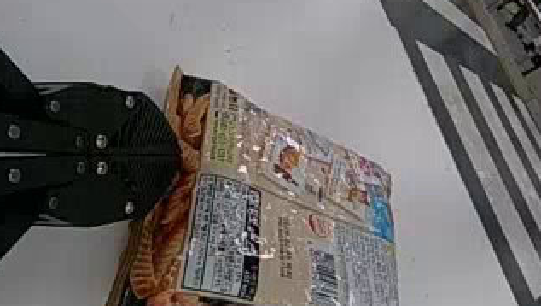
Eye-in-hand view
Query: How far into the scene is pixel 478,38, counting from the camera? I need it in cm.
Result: 527.1
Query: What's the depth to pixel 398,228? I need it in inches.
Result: 14.9
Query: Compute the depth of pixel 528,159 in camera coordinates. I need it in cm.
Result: 404.8
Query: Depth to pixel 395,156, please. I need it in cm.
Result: 44.0
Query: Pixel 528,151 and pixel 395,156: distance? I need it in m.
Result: 4.767
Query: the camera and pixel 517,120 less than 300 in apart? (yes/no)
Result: yes
